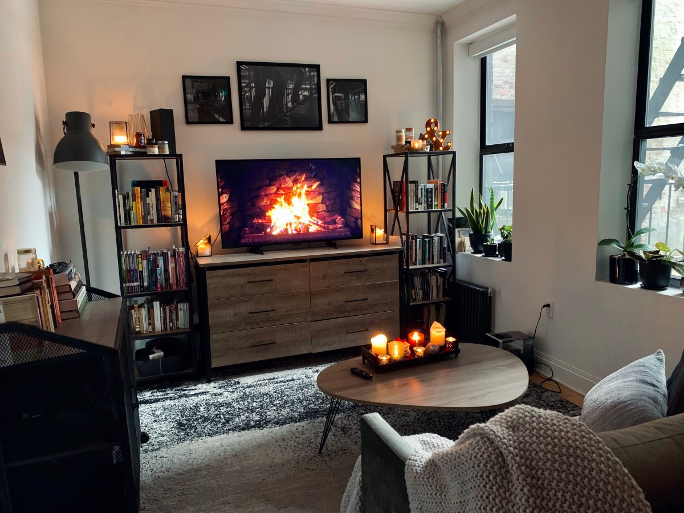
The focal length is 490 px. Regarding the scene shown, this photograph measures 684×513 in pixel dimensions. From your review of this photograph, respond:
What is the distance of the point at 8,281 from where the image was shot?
1.56 m

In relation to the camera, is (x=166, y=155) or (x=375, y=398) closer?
(x=375, y=398)

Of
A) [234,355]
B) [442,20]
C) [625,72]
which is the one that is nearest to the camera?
[625,72]

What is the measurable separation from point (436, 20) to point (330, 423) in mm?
3358

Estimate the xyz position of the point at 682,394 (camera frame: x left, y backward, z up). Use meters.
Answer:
(-0.92, -1.33, -0.37)

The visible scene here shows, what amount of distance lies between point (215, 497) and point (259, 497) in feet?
0.61

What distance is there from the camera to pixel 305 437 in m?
2.55

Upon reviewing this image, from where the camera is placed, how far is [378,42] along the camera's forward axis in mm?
3979

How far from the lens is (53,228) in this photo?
10.4 ft

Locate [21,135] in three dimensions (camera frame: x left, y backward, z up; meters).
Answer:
(1.59, -2.45, 0.60)

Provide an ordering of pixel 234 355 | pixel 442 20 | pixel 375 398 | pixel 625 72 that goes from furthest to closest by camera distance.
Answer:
pixel 442 20 → pixel 234 355 → pixel 625 72 → pixel 375 398

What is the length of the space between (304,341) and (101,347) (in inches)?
81.2

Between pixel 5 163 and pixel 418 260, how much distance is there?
2.77 metres

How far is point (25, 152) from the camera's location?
8.25ft

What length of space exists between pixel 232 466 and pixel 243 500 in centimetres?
28

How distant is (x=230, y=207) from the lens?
361 cm

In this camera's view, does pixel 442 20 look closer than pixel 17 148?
No

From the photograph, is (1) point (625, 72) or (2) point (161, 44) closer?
(1) point (625, 72)

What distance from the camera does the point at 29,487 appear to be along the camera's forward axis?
5.10ft

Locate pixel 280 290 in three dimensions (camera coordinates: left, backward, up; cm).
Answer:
(43, -345, -24)

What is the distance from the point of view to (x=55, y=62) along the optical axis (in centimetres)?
324

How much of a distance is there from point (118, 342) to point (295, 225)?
2153mm

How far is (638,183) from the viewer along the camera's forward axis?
2.83 metres
